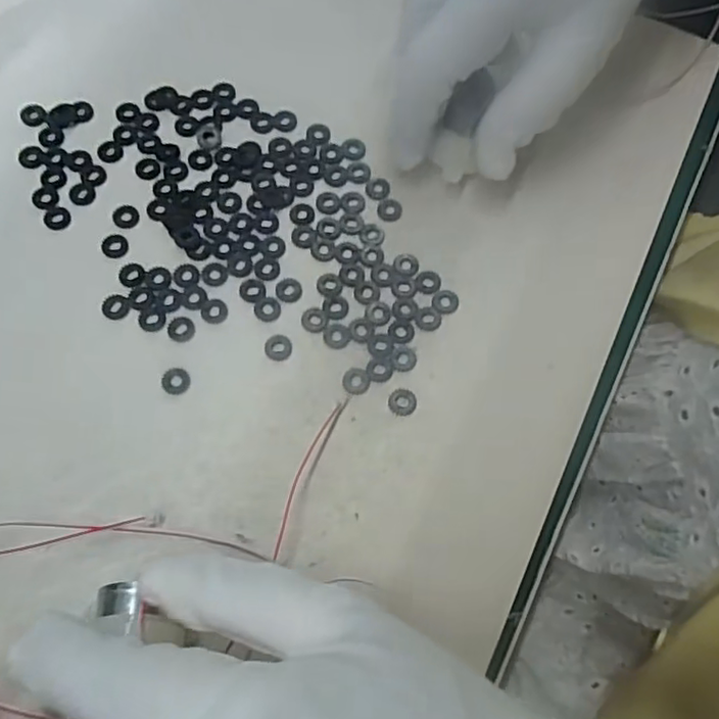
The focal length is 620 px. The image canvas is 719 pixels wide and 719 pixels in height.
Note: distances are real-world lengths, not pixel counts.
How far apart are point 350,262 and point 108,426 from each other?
11.7 cm

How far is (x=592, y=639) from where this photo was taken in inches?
13.09

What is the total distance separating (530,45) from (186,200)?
14.9 centimetres

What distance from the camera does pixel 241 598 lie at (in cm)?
17.8

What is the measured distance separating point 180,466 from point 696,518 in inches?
8.36

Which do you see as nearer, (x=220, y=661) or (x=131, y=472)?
(x=220, y=661)

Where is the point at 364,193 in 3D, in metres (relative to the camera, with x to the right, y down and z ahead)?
(0.002, -0.073, 0.276)

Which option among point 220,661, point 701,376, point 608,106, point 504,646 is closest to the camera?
point 220,661

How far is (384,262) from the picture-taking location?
10.39 inches

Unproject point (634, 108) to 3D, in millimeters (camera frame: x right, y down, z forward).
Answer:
(130, -118, 299)

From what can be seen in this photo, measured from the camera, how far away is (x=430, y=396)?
0.24 m

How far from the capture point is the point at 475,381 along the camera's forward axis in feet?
0.80

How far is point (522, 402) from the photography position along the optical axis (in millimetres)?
241

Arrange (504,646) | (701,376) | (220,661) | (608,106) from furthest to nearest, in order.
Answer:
(608,106) → (701,376) → (504,646) → (220,661)

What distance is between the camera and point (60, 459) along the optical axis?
0.23 meters

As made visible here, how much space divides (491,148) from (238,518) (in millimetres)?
175

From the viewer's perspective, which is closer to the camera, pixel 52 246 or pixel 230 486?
pixel 230 486

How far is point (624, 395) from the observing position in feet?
0.97

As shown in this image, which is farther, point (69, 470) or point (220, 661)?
point (69, 470)

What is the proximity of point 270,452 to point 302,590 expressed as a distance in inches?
2.61

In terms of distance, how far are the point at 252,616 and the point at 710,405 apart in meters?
0.20

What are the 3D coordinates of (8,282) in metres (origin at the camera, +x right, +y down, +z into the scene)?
(-0.143, -0.031, 0.253)

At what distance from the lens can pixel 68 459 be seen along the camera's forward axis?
0.23 metres
